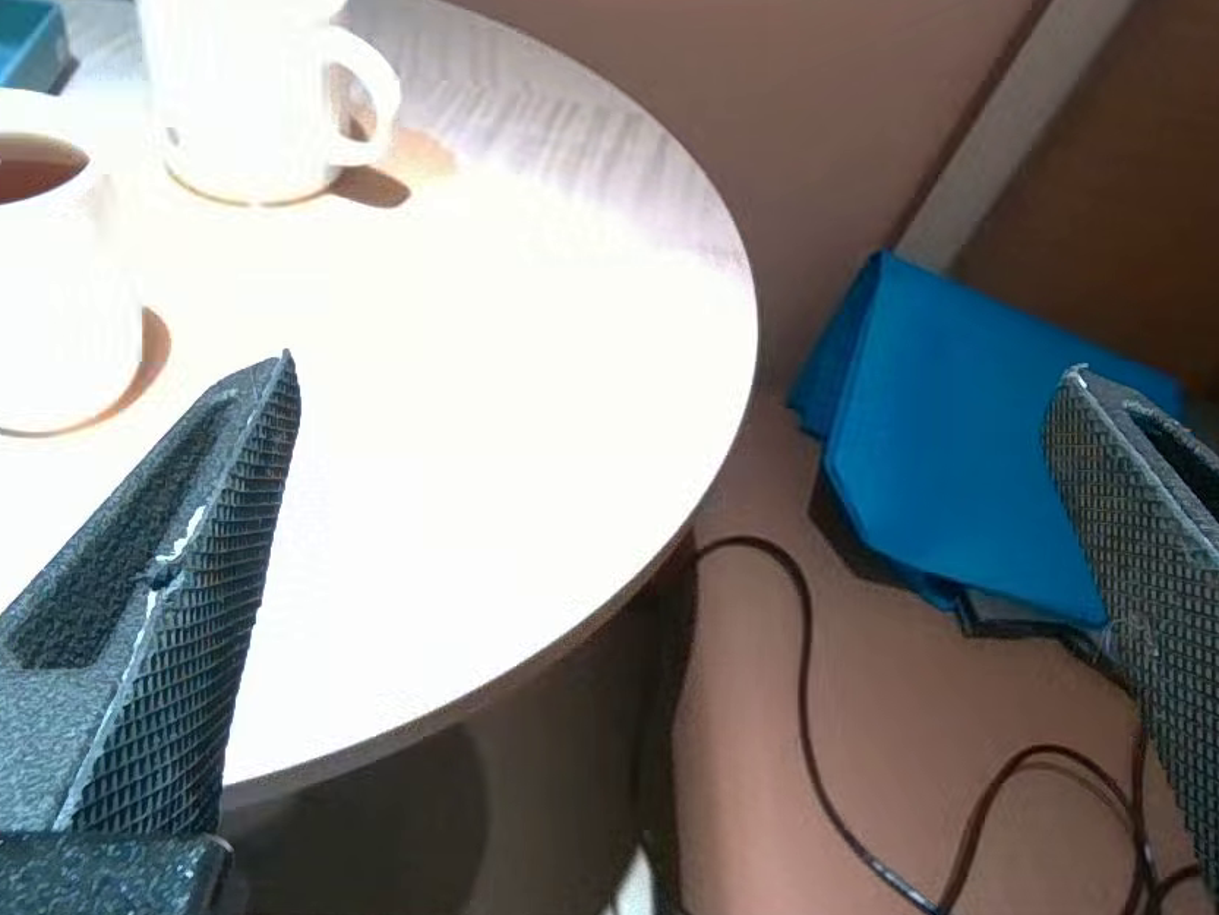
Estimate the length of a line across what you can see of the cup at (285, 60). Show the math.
True size ≈ 10.1 cm
Endpoints: (150, 85), (370, 46)
Apparent size = √((370 - 150)² + (85 - 46)²) = 223 px
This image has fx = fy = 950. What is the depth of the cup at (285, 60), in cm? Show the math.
Distance = focal length · true size / apparent size = 950 · 10.1 / 223 = 43.0 cm
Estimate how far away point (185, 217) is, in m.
0.450
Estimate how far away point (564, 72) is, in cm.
60.3
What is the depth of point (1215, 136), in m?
0.649
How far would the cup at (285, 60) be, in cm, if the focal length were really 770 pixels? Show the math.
Distance = focal length · true size / apparent size = 770 · 10.1 / 223 = 34.9 cm
